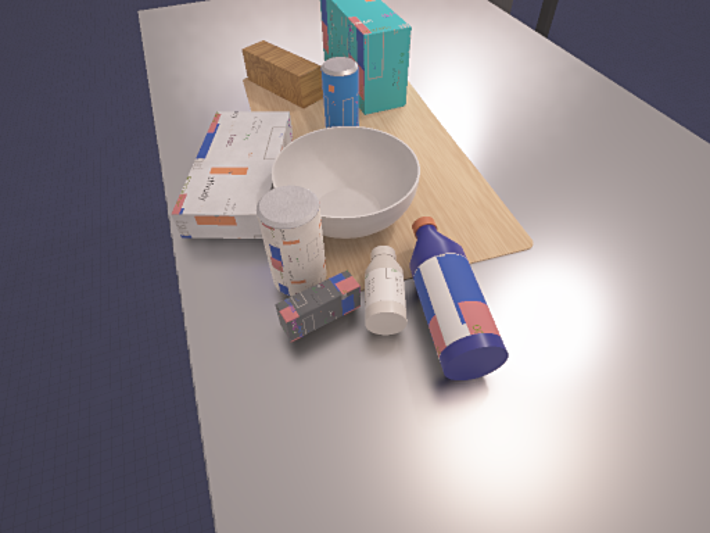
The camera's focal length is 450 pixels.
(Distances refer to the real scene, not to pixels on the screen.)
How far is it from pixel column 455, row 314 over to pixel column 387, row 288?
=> About 8 cm.
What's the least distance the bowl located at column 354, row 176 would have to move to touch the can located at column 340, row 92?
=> About 4 cm.
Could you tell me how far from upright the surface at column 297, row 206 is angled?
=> About 90 deg.
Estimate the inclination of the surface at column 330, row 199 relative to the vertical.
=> About 88 deg.
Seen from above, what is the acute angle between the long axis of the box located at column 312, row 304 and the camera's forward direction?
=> About 60 deg.
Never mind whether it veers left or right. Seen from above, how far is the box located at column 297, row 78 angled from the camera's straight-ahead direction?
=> About 46 deg.
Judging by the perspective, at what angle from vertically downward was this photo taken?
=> About 41 deg.
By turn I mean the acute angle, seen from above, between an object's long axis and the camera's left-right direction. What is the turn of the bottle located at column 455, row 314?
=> About 81 deg.
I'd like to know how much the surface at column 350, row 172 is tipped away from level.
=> About 38 deg.
